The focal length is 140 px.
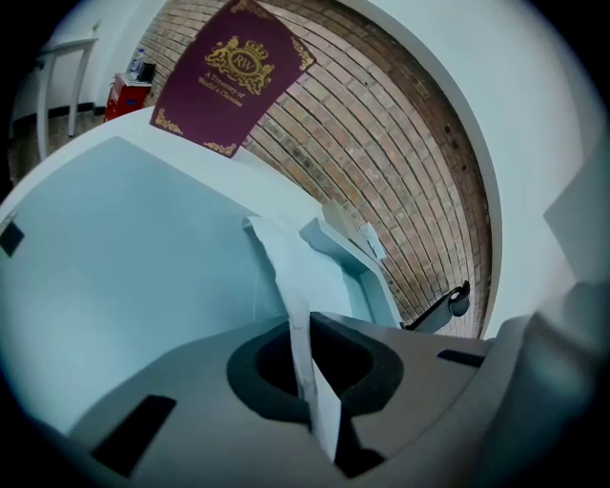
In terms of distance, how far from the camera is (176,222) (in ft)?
0.335

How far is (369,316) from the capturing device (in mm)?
233

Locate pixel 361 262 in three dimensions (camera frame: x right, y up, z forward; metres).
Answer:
(0.106, -0.038, 0.262)

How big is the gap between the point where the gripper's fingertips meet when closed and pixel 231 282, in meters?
0.076

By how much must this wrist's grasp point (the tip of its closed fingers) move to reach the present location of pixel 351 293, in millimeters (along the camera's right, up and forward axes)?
(71, -35, 129)

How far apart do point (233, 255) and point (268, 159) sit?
570 millimetres

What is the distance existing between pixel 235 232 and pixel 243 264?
0.039 m

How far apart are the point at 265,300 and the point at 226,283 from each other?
1.69 inches

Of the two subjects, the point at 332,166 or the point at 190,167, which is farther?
the point at 332,166

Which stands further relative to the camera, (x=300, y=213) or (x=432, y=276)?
(x=432, y=276)

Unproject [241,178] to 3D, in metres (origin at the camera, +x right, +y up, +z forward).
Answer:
(-0.106, 0.106, 0.214)

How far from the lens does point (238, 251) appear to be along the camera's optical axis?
0.139 metres

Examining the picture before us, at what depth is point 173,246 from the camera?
0.092 meters

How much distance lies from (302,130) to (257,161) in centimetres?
32.4

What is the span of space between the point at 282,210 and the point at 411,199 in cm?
59.6

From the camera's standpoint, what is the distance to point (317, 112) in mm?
437

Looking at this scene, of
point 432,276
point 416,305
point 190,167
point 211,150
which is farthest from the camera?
point 416,305

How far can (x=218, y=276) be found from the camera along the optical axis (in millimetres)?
109

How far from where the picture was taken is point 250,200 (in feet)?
0.658

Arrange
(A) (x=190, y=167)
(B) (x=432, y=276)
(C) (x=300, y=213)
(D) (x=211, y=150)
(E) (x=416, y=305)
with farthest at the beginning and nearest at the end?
(E) (x=416, y=305), (B) (x=432, y=276), (C) (x=300, y=213), (D) (x=211, y=150), (A) (x=190, y=167)

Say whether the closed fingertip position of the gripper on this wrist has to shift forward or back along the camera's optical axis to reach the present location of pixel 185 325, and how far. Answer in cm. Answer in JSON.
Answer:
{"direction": "back", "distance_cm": 3.9}

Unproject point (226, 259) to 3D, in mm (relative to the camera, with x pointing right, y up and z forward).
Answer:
(-74, -16, 124)

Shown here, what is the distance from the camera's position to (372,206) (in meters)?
0.591

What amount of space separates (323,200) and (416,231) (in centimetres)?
48.5

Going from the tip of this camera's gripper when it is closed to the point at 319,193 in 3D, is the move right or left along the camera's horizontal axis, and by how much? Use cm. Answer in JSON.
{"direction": "right", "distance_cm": 5.1}

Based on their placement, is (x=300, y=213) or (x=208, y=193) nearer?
(x=208, y=193)

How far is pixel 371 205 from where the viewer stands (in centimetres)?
58.9
